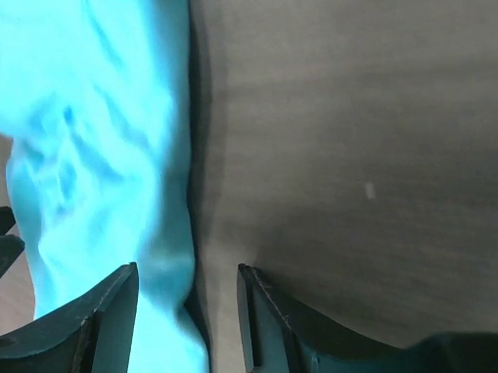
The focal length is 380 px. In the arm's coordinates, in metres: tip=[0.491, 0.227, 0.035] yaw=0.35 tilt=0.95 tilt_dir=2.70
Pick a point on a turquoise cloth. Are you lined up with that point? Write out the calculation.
Turquoise cloth: at (77, 76)
Spot straight below the gripper: (219, 263)
Error right in the image ≈ -0.071 m
Error up in the image ≈ 0.078 m
Image right, in the arm's axes = (cos(yaw), sin(yaw)) = (cos(0.35), sin(0.35)) = (0.939, 0.343)
Image up, in the arm's axes = (-sin(yaw), cos(yaw)) = (-0.343, 0.939)
Move = error right × image right + error up × image up = -0.071 × (0.939, 0.343) + 0.078 × (-0.343, 0.939) = (-0.093, 0.049) m
New position = tip + move = (0.491, 0.227) + (-0.093, 0.049) = (0.398, 0.276) m
Length of the move = √((-0.093)² + 0.049²) = 0.105 m
Lined up (within 0.02 m)? 0.105 ≥ 0.02, so no
